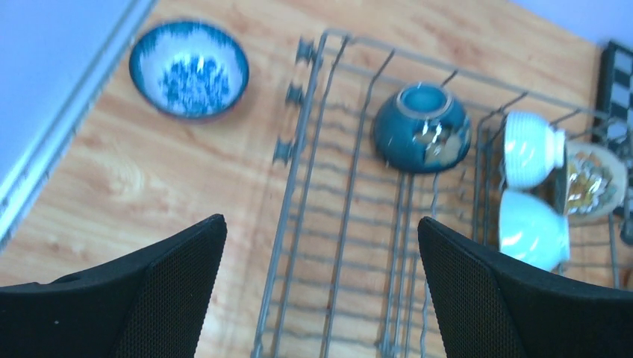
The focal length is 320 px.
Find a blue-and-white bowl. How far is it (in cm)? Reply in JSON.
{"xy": [187, 59], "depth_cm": 37.5}
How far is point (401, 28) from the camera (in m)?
0.497
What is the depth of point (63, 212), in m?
0.346
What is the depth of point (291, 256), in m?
0.387
